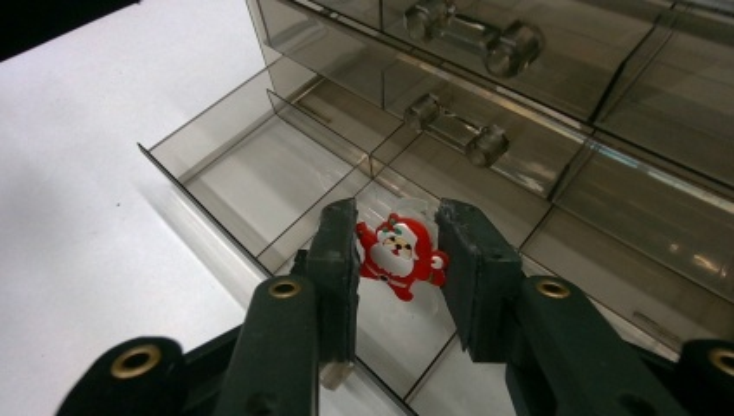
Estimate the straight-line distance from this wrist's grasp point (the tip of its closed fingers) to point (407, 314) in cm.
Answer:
4.5

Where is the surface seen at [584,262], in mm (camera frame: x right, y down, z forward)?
(85, 22, 146)

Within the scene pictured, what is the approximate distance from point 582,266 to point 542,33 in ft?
0.314

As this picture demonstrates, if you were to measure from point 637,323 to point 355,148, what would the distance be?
5.39 inches

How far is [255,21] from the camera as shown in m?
0.178

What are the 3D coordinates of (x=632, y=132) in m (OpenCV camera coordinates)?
(0.063, -0.018, 0.089)

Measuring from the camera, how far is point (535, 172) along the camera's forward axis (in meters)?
0.117

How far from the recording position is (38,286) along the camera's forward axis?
16.1 cm

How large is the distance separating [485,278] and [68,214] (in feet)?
0.665

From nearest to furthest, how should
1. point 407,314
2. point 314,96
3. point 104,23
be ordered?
1. point 407,314
2. point 314,96
3. point 104,23

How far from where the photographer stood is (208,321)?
14.7 cm

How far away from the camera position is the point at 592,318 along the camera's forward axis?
6.0 centimetres

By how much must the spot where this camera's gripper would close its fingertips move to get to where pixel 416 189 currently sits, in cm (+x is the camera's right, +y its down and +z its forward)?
(1.4, -1.5, 6.0)

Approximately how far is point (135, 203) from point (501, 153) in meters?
0.169

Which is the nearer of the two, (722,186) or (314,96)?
(722,186)

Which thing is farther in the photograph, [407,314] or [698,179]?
[407,314]

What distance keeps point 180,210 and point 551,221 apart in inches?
6.59

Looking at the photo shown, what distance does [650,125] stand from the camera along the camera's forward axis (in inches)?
3.35

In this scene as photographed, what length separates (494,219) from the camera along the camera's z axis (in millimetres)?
160

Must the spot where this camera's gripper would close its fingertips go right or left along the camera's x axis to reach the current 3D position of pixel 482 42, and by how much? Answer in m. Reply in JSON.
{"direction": "right", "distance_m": 0.020}

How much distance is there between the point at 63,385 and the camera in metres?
0.137

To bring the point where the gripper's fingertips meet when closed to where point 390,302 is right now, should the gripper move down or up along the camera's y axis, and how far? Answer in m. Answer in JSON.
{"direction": "down", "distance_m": 0.030}

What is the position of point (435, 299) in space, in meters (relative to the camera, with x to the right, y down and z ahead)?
(0.026, 0.035, 0.144)

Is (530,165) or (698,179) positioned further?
(530,165)

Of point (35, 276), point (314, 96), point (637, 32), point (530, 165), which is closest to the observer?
point (637, 32)

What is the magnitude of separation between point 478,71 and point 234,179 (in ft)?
0.420

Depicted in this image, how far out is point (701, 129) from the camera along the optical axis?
7.9 centimetres
